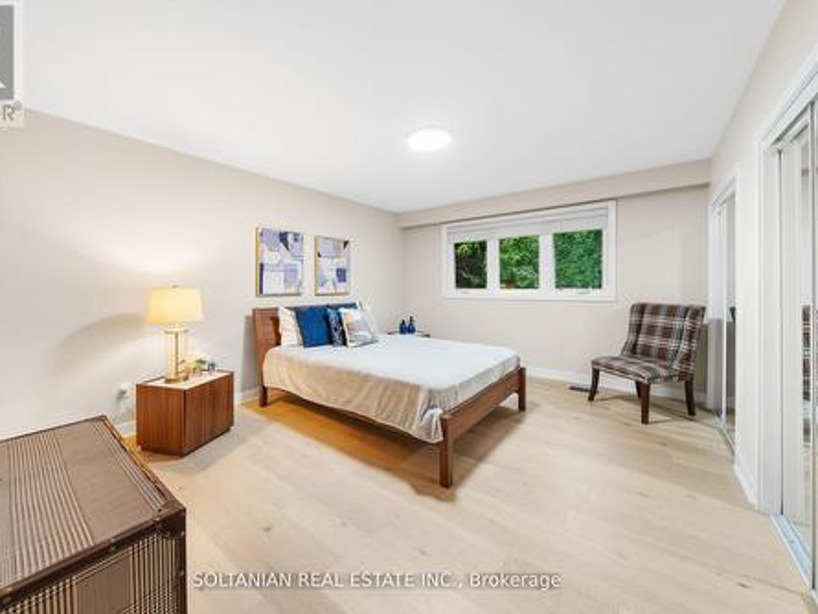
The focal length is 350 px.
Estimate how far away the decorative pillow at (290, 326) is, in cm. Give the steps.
Endpoints: (287, 307), (291, 346)
Real size: about 39.7 cm
Size in the image = sqrt((291 - 287)^2 + (346 - 307)^2) = 39 px
Distance = focal length * real size / size in the image = 350 * 39.7 / 39 = 356.3 cm
